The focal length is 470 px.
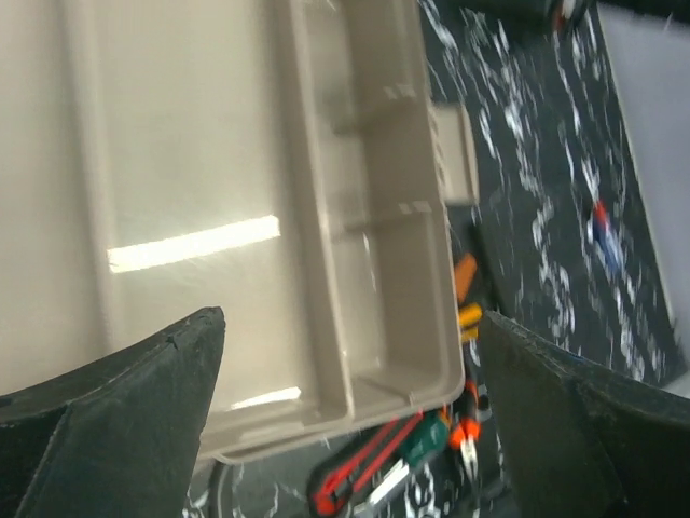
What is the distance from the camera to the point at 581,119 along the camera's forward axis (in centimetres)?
66.7

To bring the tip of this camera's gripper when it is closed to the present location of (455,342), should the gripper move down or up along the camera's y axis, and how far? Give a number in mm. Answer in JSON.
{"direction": "down", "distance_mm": 53}

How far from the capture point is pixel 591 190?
66.0cm

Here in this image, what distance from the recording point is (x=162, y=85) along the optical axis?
0.293 metres

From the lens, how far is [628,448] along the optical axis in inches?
2.62

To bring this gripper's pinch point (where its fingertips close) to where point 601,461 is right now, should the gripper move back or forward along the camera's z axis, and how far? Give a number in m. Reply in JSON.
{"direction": "back", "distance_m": 0.076}

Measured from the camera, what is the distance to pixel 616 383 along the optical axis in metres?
0.087

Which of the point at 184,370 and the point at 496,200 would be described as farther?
the point at 496,200

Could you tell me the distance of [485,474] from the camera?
0.530 meters

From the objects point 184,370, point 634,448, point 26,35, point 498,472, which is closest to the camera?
point 634,448

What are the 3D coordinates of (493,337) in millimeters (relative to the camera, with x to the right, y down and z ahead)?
(42, 22, 132)

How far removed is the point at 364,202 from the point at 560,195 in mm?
308

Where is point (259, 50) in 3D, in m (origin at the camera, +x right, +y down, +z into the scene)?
(-0.058, -0.142, 0.319)

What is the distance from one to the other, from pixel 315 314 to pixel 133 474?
0.753 feet

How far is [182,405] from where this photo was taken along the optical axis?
11.5 centimetres

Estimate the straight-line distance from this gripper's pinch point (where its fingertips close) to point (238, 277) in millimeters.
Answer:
168

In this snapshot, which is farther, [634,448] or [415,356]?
[415,356]

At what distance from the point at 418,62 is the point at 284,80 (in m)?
0.143

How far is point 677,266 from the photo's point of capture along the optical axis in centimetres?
74.4

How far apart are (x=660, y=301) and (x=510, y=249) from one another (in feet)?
1.058

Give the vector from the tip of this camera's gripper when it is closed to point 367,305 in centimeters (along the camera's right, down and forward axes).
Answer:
(2.2, 2.9, 33.0)

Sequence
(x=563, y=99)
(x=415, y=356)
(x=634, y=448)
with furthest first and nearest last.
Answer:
1. (x=563, y=99)
2. (x=415, y=356)
3. (x=634, y=448)

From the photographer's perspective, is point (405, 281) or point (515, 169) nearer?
point (405, 281)

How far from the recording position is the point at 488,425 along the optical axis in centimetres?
53.9

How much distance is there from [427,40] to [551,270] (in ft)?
1.086

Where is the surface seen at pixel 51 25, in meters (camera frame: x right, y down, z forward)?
(-0.168, -0.134, 0.269)

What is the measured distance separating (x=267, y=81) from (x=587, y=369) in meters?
0.290
